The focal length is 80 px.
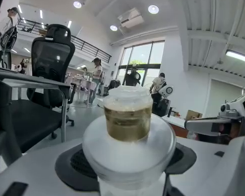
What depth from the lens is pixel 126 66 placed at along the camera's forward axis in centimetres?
517.2

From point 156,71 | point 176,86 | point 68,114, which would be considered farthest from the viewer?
point 156,71

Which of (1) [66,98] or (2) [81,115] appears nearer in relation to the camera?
(1) [66,98]

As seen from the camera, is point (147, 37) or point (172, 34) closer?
point (172, 34)

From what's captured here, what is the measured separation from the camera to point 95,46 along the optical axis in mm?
5043

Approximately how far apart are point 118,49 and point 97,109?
18.113 ft

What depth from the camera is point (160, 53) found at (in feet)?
11.593

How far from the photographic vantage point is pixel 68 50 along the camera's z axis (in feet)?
1.740

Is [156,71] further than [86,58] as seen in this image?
No

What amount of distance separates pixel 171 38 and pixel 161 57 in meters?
1.173

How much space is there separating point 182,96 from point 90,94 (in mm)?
3481

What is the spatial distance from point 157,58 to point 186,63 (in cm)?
192.2

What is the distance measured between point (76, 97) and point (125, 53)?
4.793 meters

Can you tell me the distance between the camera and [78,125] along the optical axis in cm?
105.4

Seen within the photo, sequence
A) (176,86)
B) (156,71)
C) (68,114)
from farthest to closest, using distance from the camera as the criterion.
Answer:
(156,71) > (176,86) > (68,114)

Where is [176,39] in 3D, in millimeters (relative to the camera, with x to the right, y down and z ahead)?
(2623, -2965, 2645)

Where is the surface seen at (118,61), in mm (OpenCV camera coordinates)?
(-356, -2792, 5440)

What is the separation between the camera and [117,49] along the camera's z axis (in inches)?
223.83

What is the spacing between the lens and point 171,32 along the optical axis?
2.763m

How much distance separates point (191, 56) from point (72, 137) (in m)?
3.687

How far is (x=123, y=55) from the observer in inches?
217.34

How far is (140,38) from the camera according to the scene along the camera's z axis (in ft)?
13.537

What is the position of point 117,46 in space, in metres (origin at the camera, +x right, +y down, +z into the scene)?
(-0.514, -4.394, 5.714)
